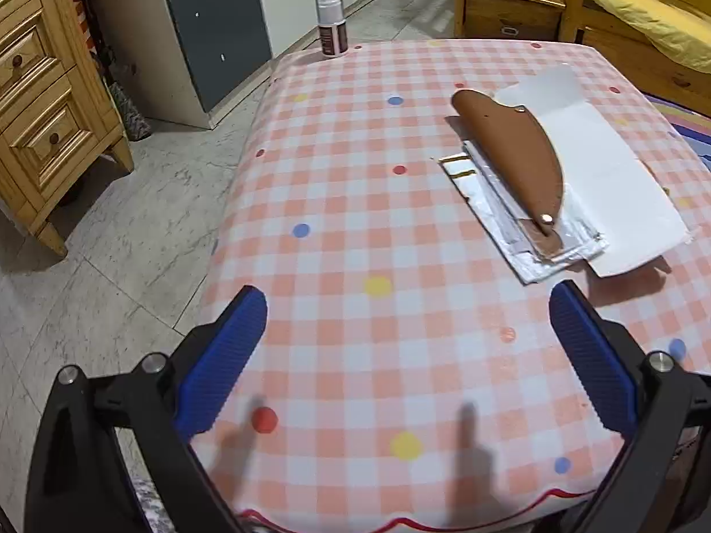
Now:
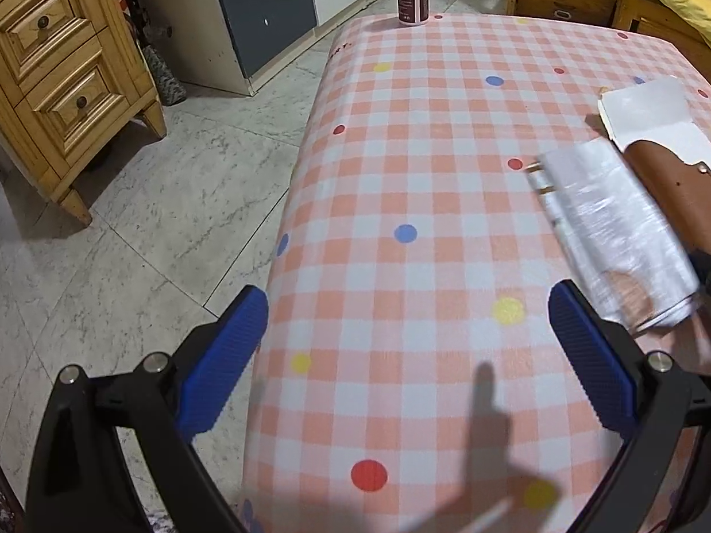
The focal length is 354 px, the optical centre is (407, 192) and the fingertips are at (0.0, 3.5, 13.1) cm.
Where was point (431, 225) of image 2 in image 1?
[322, 223]
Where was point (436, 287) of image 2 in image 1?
[321, 270]
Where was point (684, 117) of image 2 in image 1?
[575, 110]
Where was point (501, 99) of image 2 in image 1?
[399, 116]
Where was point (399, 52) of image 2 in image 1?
[317, 83]
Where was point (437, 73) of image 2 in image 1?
[346, 98]
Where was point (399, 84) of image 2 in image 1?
[312, 111]
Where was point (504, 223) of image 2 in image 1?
[382, 217]
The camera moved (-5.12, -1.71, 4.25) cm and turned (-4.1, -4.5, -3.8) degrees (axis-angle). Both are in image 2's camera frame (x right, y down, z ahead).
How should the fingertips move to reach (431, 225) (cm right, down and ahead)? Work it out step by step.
Same point in image 1: (322, 223)
Lens distortion: small
Corrected for the turn = (322, 223) rotated by (4.1, 4.5, 3.8) degrees = (350, 193)
Shift in x = 350 - 431 = -81 px
Pixels from centre = 350 - 407 = -57 px
Depth = (focal length * move right - pixels from centre * move ahead) / shift = (354 * (-5.12) - (-57) * 4.25) / (-81) = (-1812.48 - (-242.25)) / (-81) = -1570.23 / (-81) = 19.4 cm
Right of the camera = (x - centre x) * depth / focal length = (431 - 407) * 19.4 / 354 = 1.3 cm
Down from the camera = (y - centre y) * depth / focal length = (225 - 192) * 19.4 / 354 = 1.8 cm
Offset = (right, down, depth) - fingertips = (1.3, 1.8, 19.4) - (0.0, 3.5, 13.1) = (1.3, -1.7, 6.3) cm
Would the fingertips close on that exact spot? no
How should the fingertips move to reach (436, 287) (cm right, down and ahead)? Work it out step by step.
Same point in image 1: (321, 270)
Lens distortion: small
Corrected for the turn = (321, 270) rotated by (4.1, 4.5, 3.8) degrees = (347, 238)
Shift in x = 347 - 436 = -89 px
Pixels from centre = 347 - 407 = -60 px
Depth = (focal length * move right - pixels from centre * move ahead) / shift = (354 * (-5.12) - (-60) * 4.25) / (-89) = (-1812.48 - (-255)) / (-89) = -1557.48 / (-89) = 17.5 cm
Right of the camera = (x - centre x) * depth / focal length = (436 - 407) * 17.5 / 354 = 1.4 cm
Down from the camera = (y - centre y) * depth / focal length = (287 - 192) * 17.5 / 354 = 4.7 cm
Offset = (right, down, depth) - fingertips = (1.4, 4.7, 17.5) - (0.0, 3.5, 13.1) = (1.4, 1.2, 4.4) cm
Would the fingertips close on that exact spot? no
